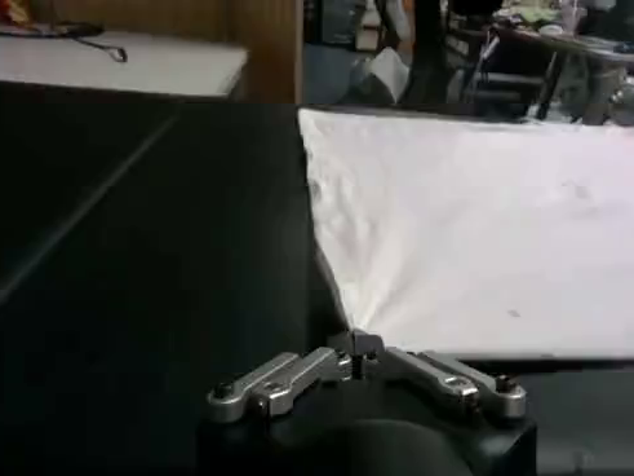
Query: In this picture, how far from the camera is pixel (16, 122)?
Result: 0.526 metres
Query: From the camera's viewpoint, is the shirt near (528, 232) closer in than pixel (16, 69)?
Result: yes
Query: In terms of distance to the camera, which is greater: pixel (628, 436) or pixel (345, 221)?
Result: pixel (345, 221)
Query: Ranking pixel (122, 70) and pixel (240, 139) by distance from the camera, which comes out farther?
Result: pixel (122, 70)
